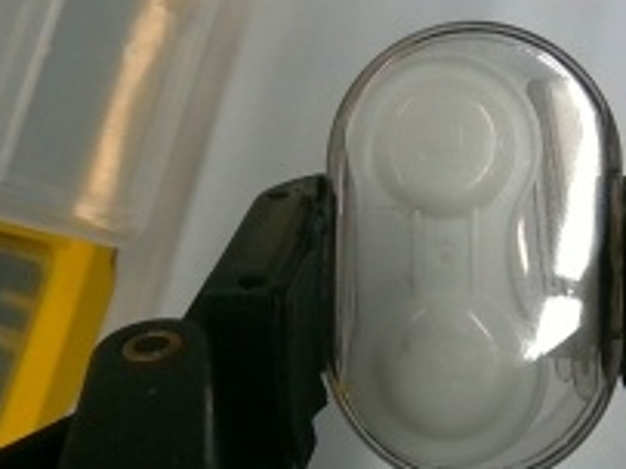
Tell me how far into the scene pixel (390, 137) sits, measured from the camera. 0.08m
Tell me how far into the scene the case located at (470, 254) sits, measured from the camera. 0.08m
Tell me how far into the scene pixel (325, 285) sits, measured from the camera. 0.09m
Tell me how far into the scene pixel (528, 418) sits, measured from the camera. 0.08m
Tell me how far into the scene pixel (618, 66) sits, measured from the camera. 0.25m
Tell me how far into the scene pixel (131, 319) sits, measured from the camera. 0.28m
